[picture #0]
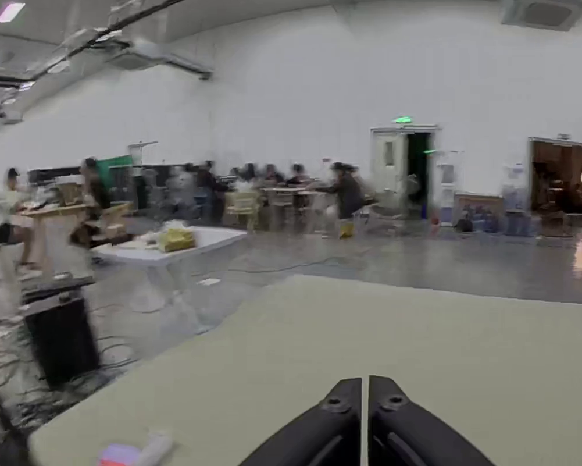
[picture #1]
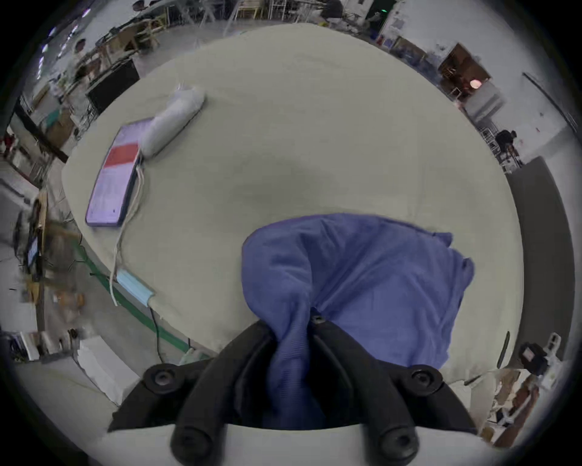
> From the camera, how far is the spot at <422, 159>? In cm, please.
27 centimetres
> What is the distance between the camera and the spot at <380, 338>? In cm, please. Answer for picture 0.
105 centimetres
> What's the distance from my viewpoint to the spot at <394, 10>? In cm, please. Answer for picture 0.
624 centimetres
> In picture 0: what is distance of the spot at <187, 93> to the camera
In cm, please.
897 centimetres
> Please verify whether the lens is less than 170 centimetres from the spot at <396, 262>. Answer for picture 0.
no
